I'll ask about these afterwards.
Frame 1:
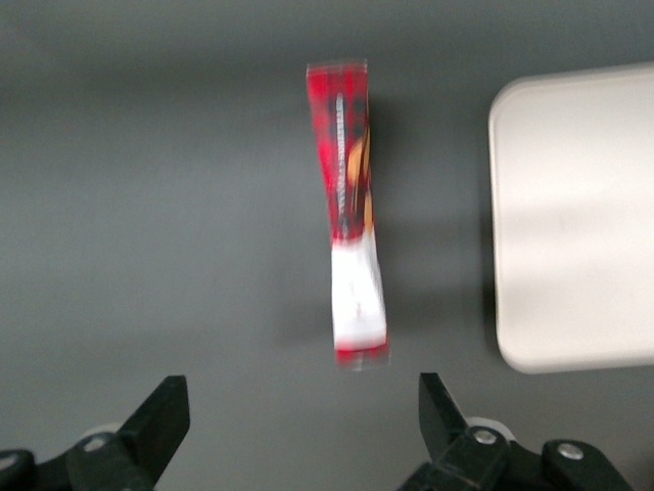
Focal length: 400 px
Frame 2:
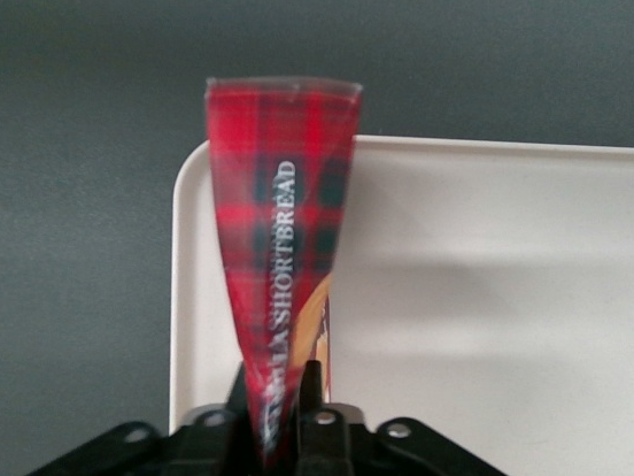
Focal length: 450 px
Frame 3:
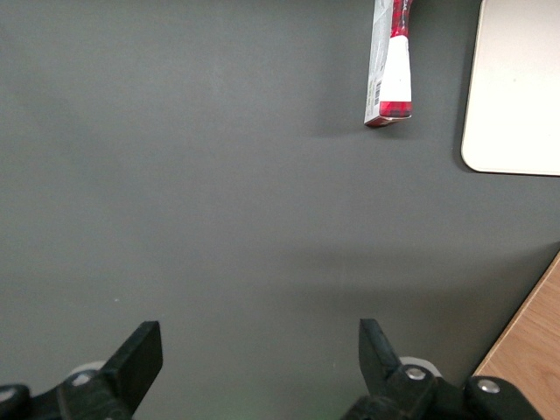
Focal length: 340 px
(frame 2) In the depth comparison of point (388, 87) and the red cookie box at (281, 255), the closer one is the red cookie box at (281, 255).
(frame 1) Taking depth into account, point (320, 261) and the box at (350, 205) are 4.5 in apart.
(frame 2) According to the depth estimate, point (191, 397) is 8.5 in from the camera.
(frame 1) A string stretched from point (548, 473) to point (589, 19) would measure 15.3 in.
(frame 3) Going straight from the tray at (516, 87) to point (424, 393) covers 21.6 in.
